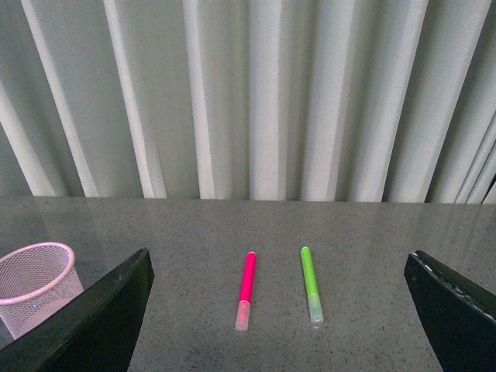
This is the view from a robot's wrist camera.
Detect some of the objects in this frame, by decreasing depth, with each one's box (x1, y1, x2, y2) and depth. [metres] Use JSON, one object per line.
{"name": "green marker", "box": [301, 246, 323, 324], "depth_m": 0.388}
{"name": "pink marker", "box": [235, 252, 257, 331], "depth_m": 0.379}
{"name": "pink mesh basket", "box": [0, 242, 83, 339], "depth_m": 0.357}

